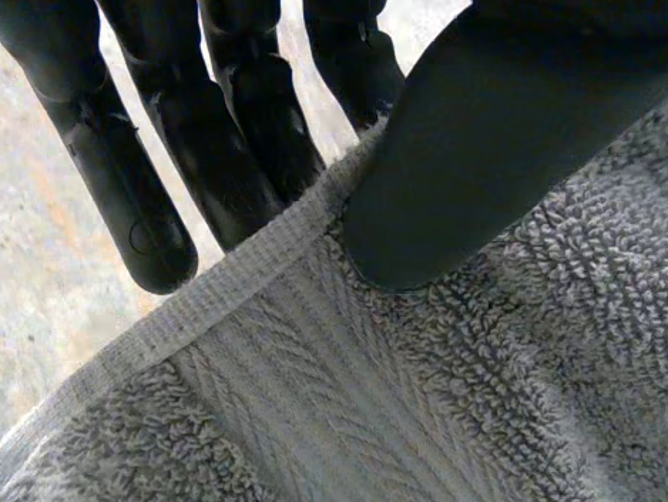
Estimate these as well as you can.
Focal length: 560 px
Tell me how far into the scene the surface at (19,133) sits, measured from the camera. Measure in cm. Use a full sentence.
The surface at (19,133) is at a depth of 68.5 cm.
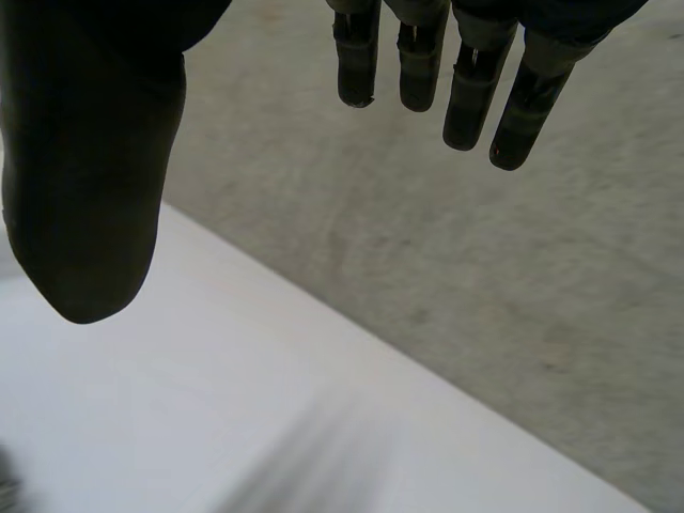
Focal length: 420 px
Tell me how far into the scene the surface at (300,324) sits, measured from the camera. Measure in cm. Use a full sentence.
The surface at (300,324) is at a depth of 64.3 cm.
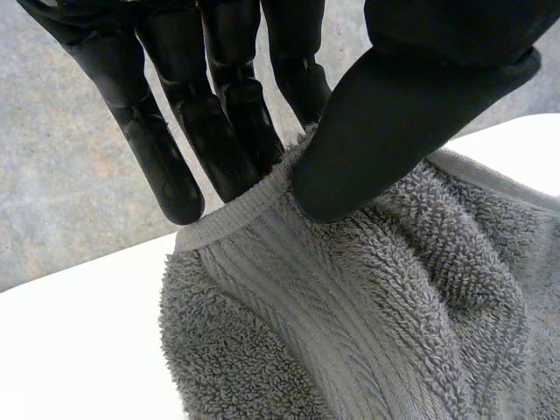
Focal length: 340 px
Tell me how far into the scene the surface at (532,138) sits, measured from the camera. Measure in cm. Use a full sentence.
The surface at (532,138) is at a depth of 68.5 cm.
